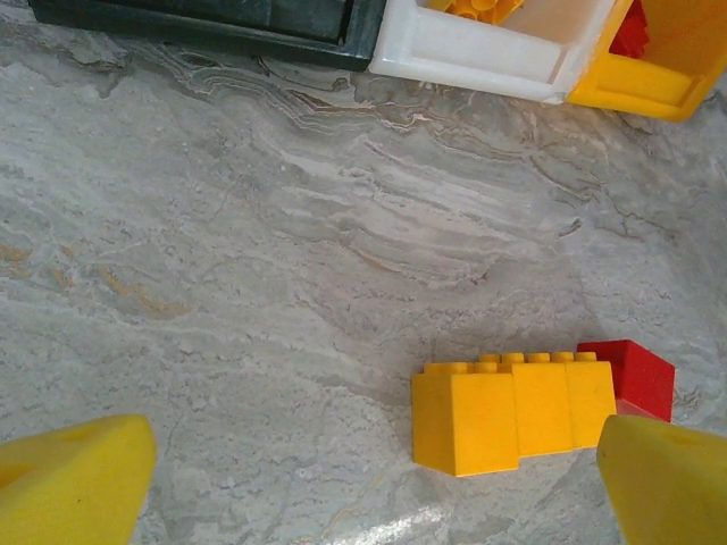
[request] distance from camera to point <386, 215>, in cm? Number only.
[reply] 21.5
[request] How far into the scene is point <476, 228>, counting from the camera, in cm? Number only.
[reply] 23.8
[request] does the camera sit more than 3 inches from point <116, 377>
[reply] Yes.
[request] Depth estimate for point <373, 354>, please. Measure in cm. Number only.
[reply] 19.7
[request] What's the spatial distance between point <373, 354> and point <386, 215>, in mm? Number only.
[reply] 67
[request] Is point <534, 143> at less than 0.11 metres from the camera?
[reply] No.
